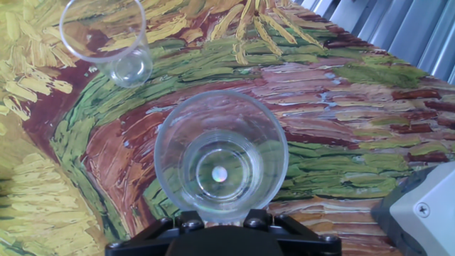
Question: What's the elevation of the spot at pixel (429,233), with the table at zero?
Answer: Its height is 7.8 centimetres.

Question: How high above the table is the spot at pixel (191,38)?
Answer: Its height is 0.0 centimetres.

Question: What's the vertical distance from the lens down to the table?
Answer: The camera is at 34.2 centimetres.

